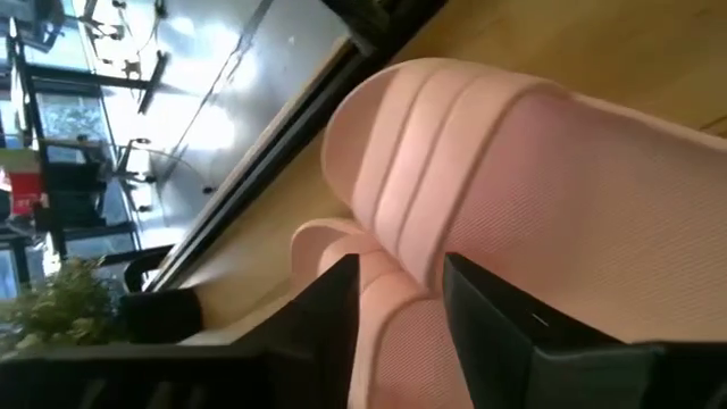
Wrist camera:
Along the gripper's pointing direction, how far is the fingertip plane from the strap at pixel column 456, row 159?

5.9 cm

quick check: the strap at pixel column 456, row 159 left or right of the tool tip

right

